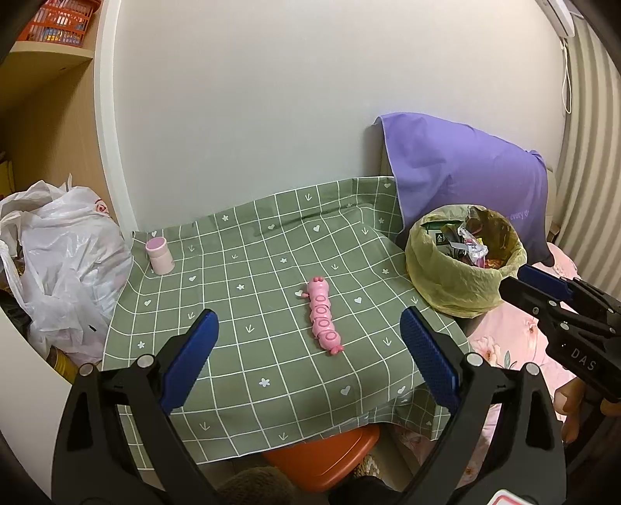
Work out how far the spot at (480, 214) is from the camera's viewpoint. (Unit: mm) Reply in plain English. Close to 421 millimeters.
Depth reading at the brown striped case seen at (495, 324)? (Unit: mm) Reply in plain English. I can't see the brown striped case here.
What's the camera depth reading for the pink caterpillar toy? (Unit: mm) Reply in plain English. The pink caterpillar toy sits about 353 millimeters away.
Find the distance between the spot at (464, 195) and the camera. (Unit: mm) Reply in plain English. Its depth is about 511 millimeters.
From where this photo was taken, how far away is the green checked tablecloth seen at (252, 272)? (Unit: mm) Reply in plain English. About 464 millimeters.
